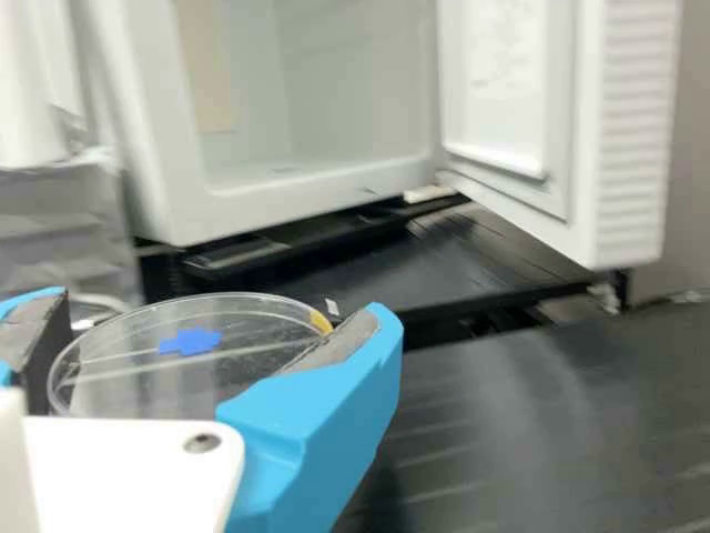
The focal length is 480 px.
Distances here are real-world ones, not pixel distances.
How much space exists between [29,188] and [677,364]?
37.7 cm

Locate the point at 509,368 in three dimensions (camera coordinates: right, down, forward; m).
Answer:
(0.067, 0.046, 0.216)

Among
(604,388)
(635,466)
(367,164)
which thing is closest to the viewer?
(635,466)

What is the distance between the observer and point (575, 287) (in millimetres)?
346

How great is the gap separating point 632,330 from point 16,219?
1.216 ft

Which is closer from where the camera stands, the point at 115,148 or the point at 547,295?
the point at 547,295

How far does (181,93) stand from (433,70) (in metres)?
0.273

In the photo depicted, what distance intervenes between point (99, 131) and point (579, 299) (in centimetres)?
40.1

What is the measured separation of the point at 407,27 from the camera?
51.4 centimetres

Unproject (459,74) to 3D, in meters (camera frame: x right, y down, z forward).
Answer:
(0.093, -0.178, 0.453)

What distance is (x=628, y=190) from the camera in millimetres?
260

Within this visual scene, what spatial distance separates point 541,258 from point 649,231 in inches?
4.78

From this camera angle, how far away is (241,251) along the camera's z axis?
0.387m

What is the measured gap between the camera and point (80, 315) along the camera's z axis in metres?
0.346

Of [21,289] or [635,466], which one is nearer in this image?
[635,466]

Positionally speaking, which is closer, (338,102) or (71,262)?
(71,262)

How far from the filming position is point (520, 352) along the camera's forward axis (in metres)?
0.227

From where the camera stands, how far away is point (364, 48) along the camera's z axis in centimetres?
57.1

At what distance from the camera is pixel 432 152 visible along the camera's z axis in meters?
0.539

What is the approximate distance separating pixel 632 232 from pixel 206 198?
28.9cm

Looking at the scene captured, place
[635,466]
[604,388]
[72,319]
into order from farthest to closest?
[72,319] > [604,388] > [635,466]

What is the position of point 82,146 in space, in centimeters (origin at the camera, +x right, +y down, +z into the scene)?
(-22.5, -9.8, 39.7)

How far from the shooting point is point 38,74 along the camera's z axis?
33.3 centimetres
